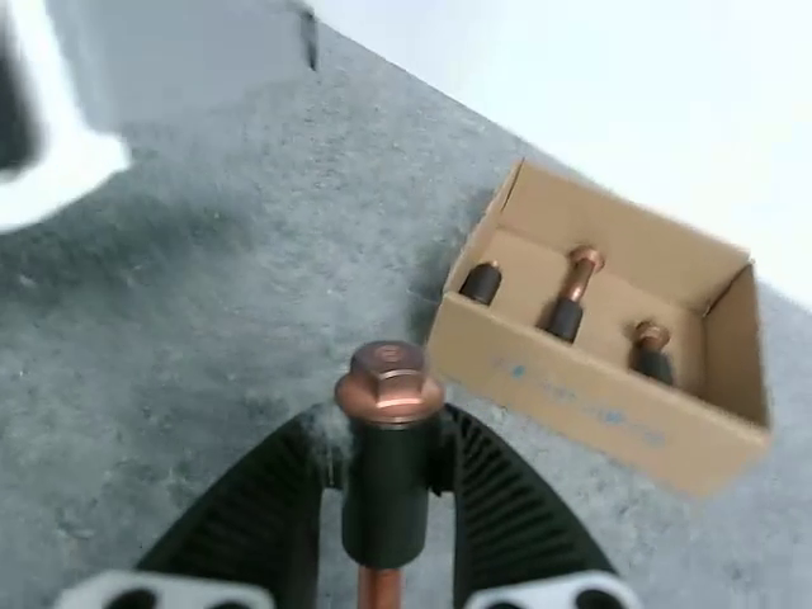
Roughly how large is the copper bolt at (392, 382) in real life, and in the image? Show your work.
Actual span ≈ 2.1 cm
Opposite edges: (338, 382), (437, 382)
Apparent span = 437 − 338 = 99 px
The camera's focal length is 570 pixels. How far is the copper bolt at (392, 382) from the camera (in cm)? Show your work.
Depth = focal length × actual span ÷ apparent span = 570 × 2.1 ÷ 99 = 12.1 cm
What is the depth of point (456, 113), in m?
0.51
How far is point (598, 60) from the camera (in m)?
0.44
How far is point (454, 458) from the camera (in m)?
0.11
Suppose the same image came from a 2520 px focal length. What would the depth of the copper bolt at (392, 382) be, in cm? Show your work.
Depth = focal length × actual span ÷ apparent span = 2520 × 2.1 ÷ 99 = 53.5 cm
